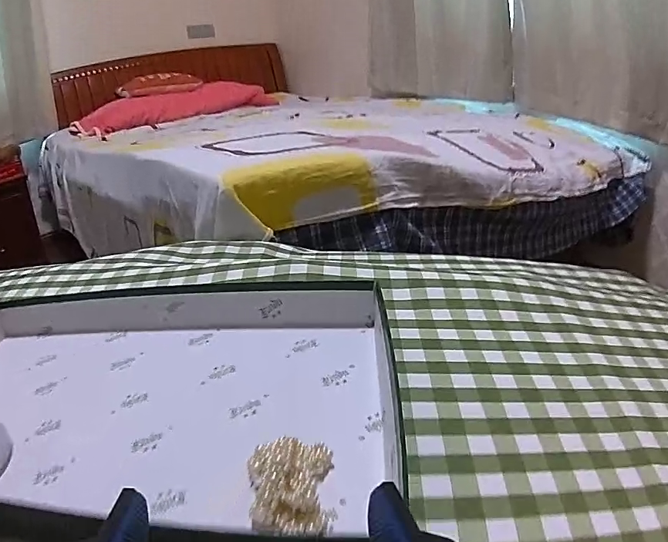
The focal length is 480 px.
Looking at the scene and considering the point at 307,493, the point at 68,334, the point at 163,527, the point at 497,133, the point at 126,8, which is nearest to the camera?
the point at 163,527

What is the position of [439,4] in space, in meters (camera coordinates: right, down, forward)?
(0.474, -1.135, 1.723)

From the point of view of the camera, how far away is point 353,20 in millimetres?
2260

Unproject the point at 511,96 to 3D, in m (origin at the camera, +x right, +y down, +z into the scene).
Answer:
(0.713, -0.717, 1.701)

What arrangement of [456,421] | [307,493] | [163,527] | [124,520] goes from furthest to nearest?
[456,421] > [307,493] > [163,527] > [124,520]

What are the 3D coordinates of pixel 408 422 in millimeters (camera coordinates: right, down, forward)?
(43, 82, 252)

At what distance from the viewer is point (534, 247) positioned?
1.01 m

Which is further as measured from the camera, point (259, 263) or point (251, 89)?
point (251, 89)

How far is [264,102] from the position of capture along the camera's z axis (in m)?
2.28

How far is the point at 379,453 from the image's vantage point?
22.6 centimetres

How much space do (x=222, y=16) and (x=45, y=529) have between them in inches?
119.05

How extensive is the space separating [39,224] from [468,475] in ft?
8.11

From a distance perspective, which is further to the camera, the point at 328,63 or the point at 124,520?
the point at 328,63

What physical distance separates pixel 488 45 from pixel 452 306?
162.9 cm

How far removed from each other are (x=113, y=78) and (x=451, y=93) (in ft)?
5.59

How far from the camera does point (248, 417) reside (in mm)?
254

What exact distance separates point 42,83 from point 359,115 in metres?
1.66

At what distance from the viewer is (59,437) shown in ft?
0.77

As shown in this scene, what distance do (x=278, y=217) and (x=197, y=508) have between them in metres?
0.44

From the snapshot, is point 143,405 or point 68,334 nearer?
point 143,405

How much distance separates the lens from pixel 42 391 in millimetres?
276

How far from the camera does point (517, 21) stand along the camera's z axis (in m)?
1.53

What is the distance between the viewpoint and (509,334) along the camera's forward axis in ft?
1.12
